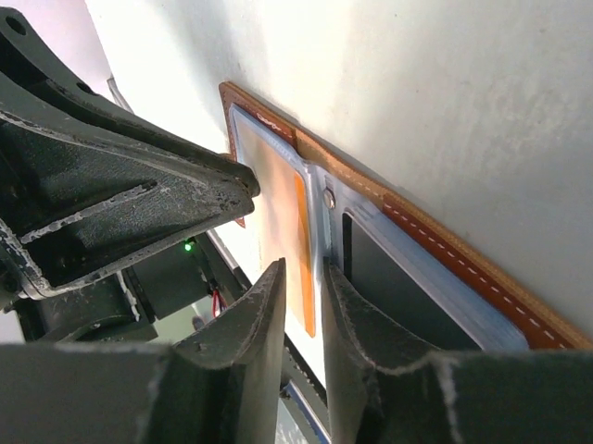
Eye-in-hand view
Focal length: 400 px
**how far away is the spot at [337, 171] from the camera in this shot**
0.116 metres

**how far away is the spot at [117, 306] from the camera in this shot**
0.315 metres

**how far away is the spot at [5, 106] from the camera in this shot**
0.125 metres

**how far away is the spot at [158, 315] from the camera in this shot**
0.341 metres

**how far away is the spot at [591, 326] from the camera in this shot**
0.068 metres

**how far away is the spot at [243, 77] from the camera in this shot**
0.154 metres

